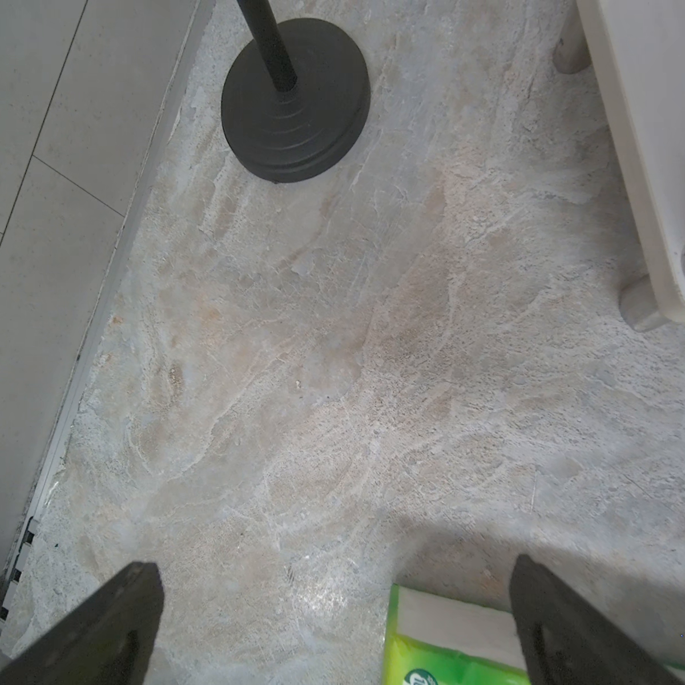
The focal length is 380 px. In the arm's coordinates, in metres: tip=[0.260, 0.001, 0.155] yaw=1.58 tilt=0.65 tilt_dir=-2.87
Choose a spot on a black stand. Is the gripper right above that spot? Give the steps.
Black stand: pixel (297, 89)
Spot straight below the gripper: (385, 482)
Error right in the picture: about -0.052 m
Error up in the picture: about 0.248 m
Picture right, in the arm's axes = (cos(yaw), sin(yaw)) = (cos(1.58), sin(1.58)) = (-0.009, 1.000)
Picture up, in the arm's axes = (-sin(yaw), cos(yaw)) = (-1.000, -0.009)
Move = error right * picture right + error up * picture up = -0.052 * (-0.009, 1.000) + 0.248 * (-1.000, -0.009) = (-0.248, -0.054) m
Target = tip + move = (0.260, 0.001) + (-0.248, -0.054) = (0.012, -0.053) m
Length of the move = sqrt((-0.248)^2 + (-0.054)^2) = 0.254 m
Lined up (within 0.02 m)? 0.254 >= 0.02, so no
